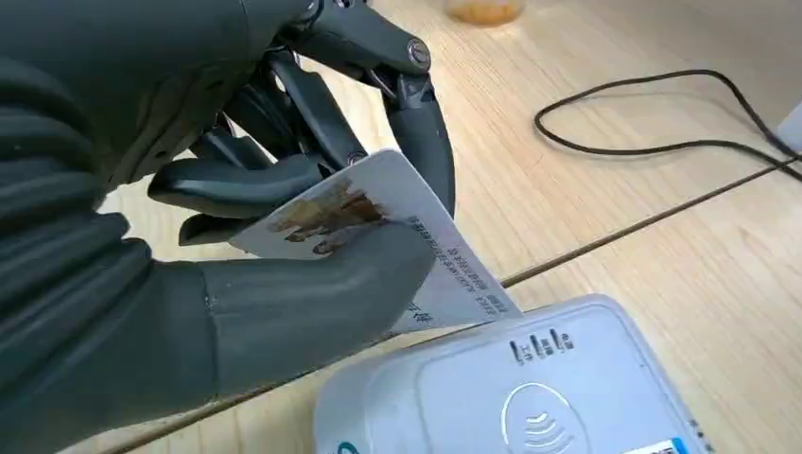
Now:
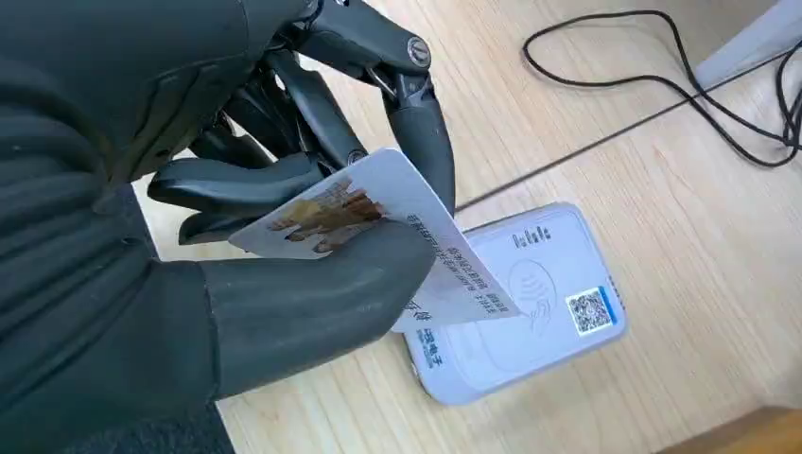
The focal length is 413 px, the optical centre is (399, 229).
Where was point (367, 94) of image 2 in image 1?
hidden
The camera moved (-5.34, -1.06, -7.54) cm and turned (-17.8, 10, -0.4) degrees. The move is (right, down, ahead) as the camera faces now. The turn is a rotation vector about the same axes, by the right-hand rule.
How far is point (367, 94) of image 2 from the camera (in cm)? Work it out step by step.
Same point in image 1: hidden, so can't triangulate
Depth by eye ≈ 28.7 cm
